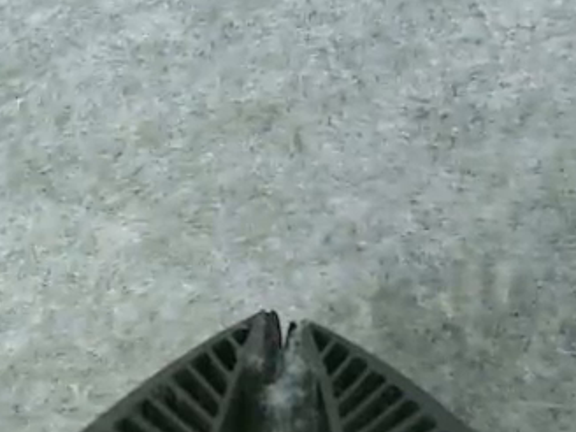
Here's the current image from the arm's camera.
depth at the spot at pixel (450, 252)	194 millimetres
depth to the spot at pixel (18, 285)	203 millimetres
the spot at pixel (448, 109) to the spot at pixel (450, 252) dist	42 millimetres
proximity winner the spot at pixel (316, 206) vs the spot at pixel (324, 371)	The spot at pixel (324, 371)
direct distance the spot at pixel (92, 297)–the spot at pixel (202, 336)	30 millimetres
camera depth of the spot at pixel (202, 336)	192 millimetres
